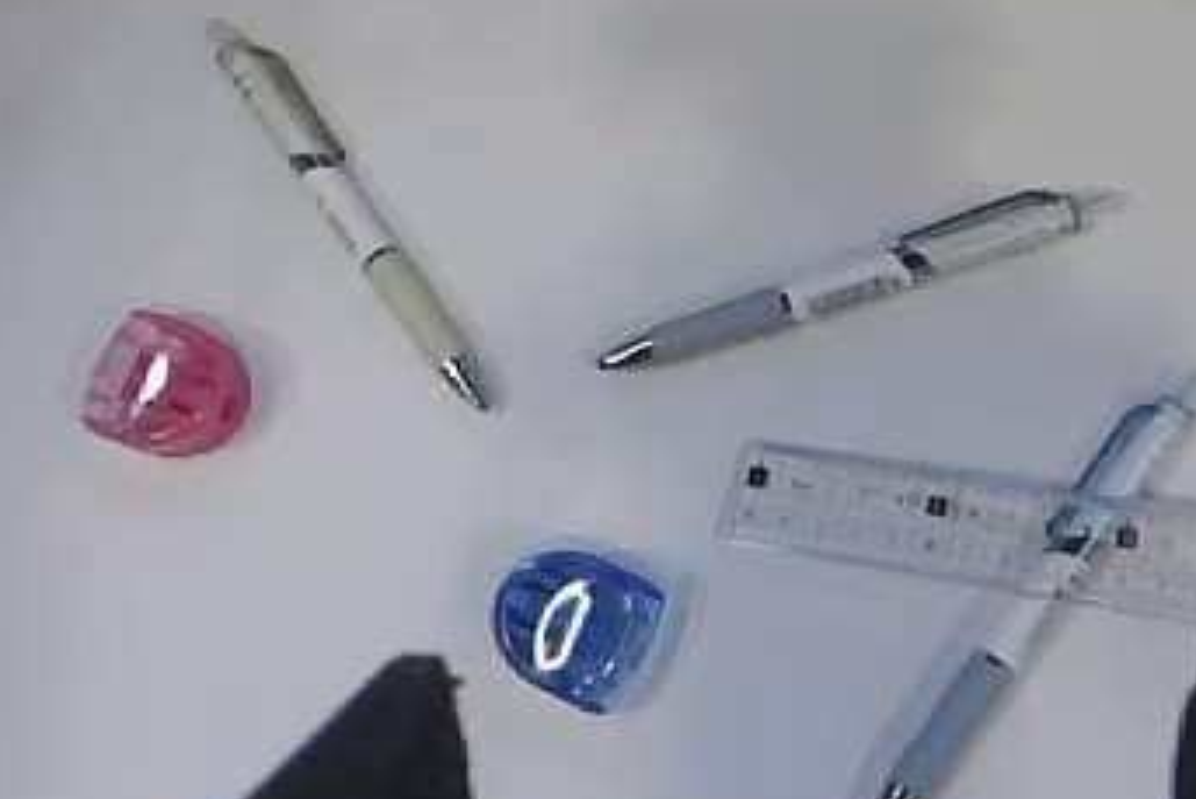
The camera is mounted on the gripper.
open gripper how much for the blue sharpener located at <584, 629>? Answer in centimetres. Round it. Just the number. 5
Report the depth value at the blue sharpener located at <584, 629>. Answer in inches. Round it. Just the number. 17
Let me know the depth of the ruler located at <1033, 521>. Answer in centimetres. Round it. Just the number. 45
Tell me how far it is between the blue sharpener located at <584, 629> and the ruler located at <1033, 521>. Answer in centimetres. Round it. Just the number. 12
